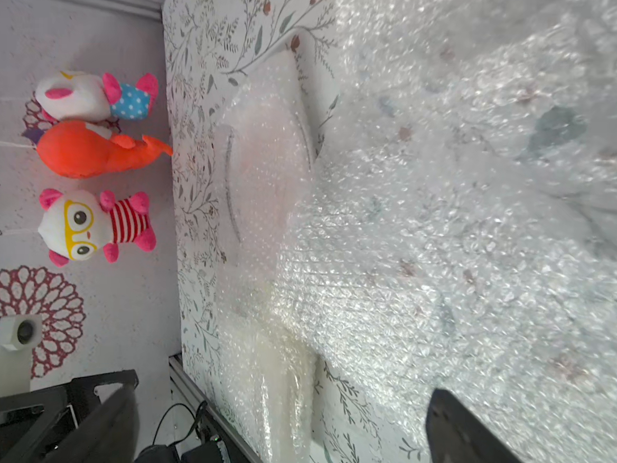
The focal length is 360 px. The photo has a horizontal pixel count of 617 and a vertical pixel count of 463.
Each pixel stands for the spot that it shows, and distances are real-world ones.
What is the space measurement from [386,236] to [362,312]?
0.066 metres

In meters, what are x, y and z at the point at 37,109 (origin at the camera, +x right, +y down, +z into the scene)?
(-0.520, -0.218, 0.628)

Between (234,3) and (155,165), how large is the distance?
15.88 inches

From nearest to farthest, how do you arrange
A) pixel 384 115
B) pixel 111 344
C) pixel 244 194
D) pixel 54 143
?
pixel 384 115
pixel 244 194
pixel 54 143
pixel 111 344

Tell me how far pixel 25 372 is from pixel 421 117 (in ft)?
1.266

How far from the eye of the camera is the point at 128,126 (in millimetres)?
680

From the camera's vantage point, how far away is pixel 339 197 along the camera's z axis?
12.62 inches

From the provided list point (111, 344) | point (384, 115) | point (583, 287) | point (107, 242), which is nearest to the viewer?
point (583, 287)

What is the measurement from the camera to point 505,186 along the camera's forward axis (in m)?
0.215

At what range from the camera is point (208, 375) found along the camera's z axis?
2.067 ft

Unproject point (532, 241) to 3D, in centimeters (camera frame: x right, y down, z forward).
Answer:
(12.3, 0.4, 20.7)

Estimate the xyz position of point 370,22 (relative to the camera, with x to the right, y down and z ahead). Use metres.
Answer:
(0.042, -0.135, 0.240)

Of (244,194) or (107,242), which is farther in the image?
(107,242)

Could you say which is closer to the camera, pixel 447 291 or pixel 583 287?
pixel 583 287

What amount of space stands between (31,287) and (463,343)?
760mm

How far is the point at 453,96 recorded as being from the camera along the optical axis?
0.762 feet

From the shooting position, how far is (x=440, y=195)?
0.812ft

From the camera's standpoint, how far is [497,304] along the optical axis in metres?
0.227

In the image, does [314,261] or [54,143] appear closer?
[314,261]

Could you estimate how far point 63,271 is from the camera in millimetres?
687

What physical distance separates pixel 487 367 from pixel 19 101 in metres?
0.822

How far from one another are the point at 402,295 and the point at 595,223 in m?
0.127

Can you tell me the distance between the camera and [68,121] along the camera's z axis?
59.8 cm
